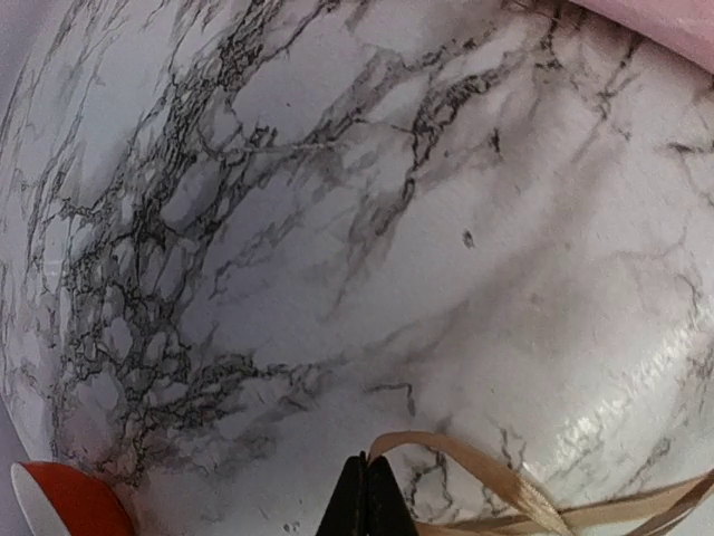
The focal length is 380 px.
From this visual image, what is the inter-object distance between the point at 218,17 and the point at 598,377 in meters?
0.215

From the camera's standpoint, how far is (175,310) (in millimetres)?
154

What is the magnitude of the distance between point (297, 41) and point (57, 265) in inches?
8.30

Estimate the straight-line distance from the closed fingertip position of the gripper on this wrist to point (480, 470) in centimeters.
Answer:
4.6

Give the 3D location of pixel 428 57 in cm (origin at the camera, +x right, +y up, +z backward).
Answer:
(2.2, 7.4, -11.2)

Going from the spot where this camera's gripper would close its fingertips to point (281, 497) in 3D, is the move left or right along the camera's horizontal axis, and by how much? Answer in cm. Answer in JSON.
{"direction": "left", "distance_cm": 3.7}

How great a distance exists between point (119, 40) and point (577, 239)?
265mm

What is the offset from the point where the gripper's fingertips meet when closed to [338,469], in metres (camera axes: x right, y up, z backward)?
(-0.011, -0.021, -0.038)

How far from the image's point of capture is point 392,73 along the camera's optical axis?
11.7cm

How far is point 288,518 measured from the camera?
141 mm

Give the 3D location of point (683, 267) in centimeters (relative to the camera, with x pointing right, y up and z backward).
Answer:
(10.0, 0.3, -8.8)

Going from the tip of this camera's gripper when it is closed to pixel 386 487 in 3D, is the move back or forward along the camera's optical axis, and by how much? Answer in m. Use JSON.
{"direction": "back", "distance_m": 0.018}

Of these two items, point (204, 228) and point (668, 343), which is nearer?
point (668, 343)

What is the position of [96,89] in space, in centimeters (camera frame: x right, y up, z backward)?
(-16.9, 11.7, -17.7)

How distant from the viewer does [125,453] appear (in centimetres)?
18.1

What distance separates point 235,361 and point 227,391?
0.016 m

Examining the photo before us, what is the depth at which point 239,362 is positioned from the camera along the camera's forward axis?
14.3 centimetres

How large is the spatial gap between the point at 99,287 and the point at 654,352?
0.255m

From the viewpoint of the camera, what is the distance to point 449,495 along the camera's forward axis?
117mm

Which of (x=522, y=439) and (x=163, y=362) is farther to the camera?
(x=163, y=362)

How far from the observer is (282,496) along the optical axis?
5.57 inches

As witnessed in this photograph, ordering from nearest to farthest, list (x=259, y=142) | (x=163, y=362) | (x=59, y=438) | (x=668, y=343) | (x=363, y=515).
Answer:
(x=363, y=515), (x=668, y=343), (x=259, y=142), (x=163, y=362), (x=59, y=438)

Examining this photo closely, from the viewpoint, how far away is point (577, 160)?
9.9cm

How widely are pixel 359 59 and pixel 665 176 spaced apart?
4.36 inches

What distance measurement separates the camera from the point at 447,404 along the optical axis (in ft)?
0.382

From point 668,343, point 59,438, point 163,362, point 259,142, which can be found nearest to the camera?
point 668,343
